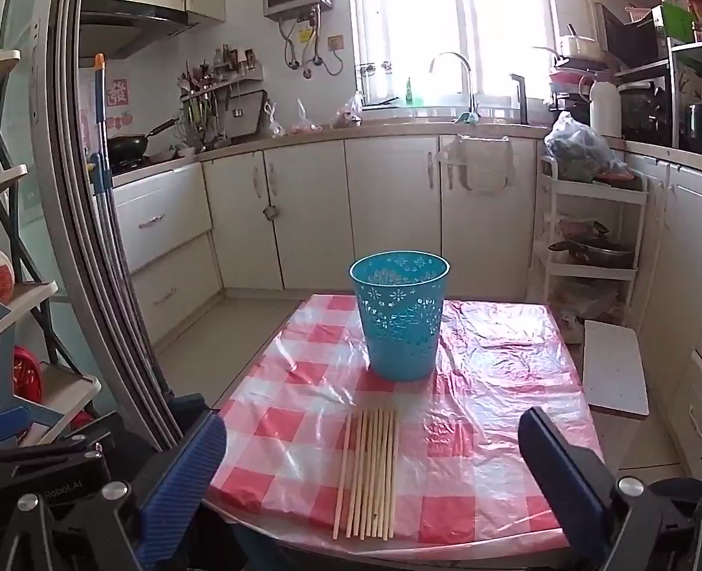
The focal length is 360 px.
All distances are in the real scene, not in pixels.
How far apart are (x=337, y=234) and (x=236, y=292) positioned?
26.45 inches

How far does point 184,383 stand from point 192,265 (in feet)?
1.966

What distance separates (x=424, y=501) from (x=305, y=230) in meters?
1.365

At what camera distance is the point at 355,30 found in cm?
159.6

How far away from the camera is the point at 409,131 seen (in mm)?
1269

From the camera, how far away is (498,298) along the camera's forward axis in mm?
1435

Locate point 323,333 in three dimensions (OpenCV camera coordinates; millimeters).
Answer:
(-50, 86, 648)

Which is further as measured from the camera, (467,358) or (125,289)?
(125,289)

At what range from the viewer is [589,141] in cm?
86.7

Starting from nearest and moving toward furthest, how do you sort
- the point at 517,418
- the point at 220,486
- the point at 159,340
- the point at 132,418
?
1. the point at 220,486
2. the point at 517,418
3. the point at 132,418
4. the point at 159,340

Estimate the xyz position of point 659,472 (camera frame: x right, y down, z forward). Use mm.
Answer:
(821, 484, 588)

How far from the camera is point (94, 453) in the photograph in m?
0.107

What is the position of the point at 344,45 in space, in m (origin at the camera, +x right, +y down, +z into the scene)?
(-0.055, -1.314, 1.646)

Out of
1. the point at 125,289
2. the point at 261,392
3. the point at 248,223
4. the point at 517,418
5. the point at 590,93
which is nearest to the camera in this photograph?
the point at 517,418

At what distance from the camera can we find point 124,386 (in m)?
0.533

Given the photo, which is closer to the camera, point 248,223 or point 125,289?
point 125,289

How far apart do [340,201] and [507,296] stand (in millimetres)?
806

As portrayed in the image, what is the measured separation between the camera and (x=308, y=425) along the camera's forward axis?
43.8cm

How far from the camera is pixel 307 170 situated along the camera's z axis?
1.445 meters

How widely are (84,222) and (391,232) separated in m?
1.174

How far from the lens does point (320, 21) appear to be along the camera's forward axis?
156.6 centimetres

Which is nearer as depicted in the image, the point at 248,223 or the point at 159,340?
the point at 159,340

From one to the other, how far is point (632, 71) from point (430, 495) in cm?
176.4
